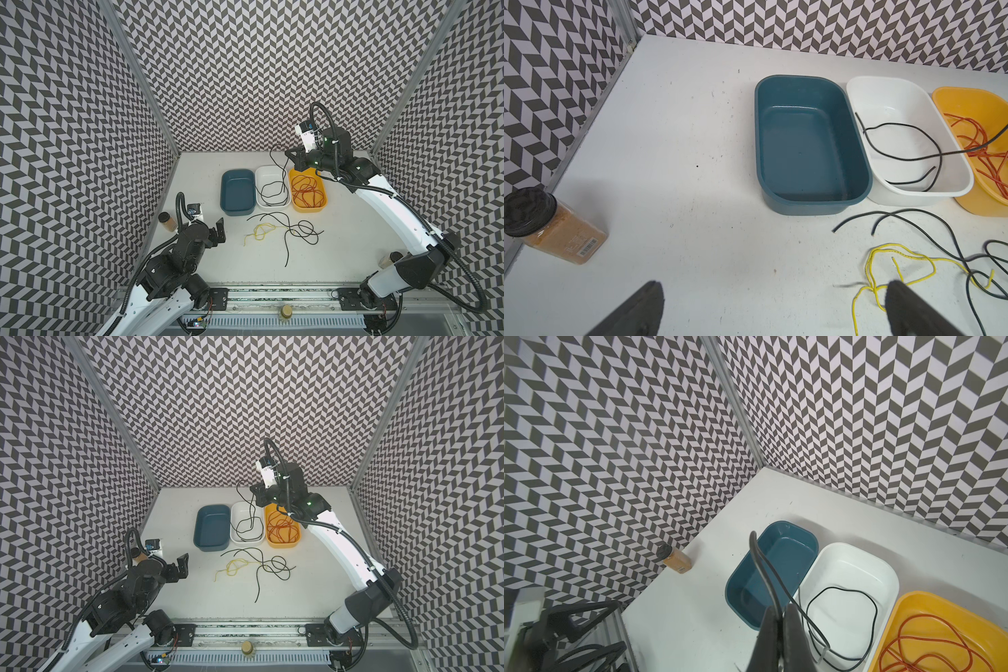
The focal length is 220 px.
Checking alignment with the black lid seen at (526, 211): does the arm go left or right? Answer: left
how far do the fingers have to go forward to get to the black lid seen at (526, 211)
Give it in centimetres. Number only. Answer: 11
